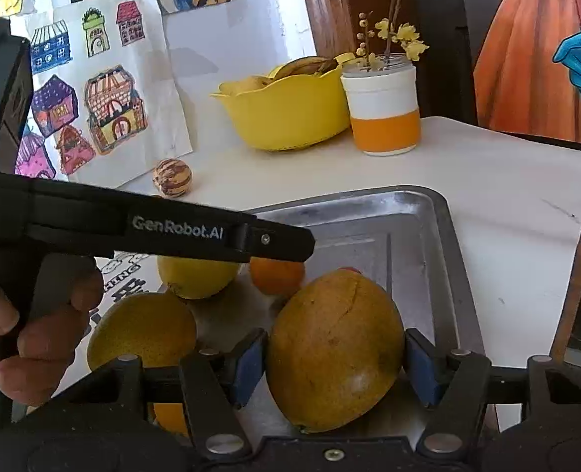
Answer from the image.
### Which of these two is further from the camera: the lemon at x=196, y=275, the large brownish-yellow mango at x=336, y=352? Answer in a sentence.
That would be the lemon.

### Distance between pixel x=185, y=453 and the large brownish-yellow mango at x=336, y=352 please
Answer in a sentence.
It comes to 6.6 cm.

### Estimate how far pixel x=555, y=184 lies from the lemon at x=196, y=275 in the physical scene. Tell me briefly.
~30.4 cm

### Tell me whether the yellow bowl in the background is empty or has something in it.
It has something in it

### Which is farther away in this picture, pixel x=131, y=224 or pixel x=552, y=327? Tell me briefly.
Pixel x=552, y=327, I'd say.

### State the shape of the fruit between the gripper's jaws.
Rounded, slightly oval

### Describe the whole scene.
A black gripper reaches over a dark gray tray holding several round yellowish and orange fruits, with a hand visible at the left. Behind the tray, a yellow bowl and a white and orange container sit on a pale tabletop. A white sheet with colorful printed drawings hangs in the background.

